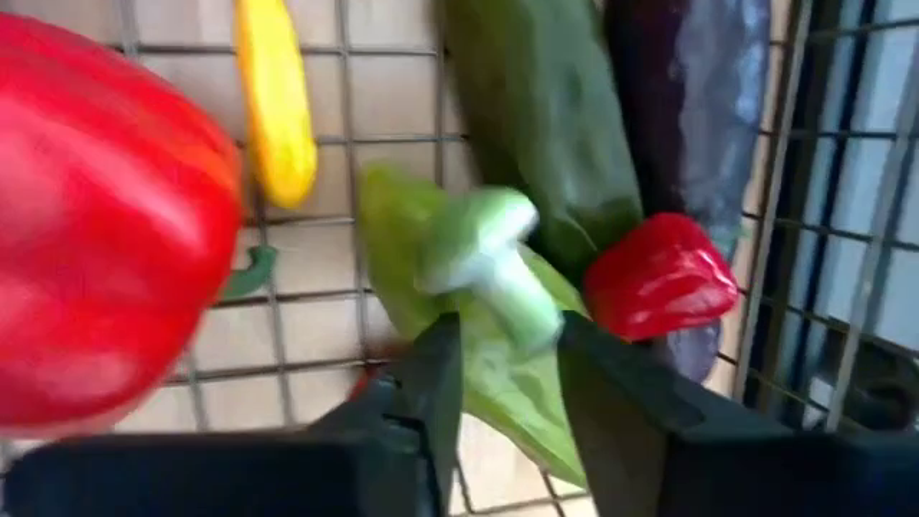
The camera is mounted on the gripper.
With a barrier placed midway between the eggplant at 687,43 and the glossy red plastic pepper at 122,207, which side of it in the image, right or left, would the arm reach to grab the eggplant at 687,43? right
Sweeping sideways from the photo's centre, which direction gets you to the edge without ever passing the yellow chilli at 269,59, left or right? right
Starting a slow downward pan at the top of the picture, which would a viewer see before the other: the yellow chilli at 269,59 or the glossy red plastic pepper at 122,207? the yellow chilli
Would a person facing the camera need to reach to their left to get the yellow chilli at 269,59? no
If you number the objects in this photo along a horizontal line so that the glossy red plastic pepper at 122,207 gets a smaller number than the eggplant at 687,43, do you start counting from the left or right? left
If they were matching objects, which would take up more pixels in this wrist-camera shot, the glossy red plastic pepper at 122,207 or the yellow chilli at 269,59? the glossy red plastic pepper
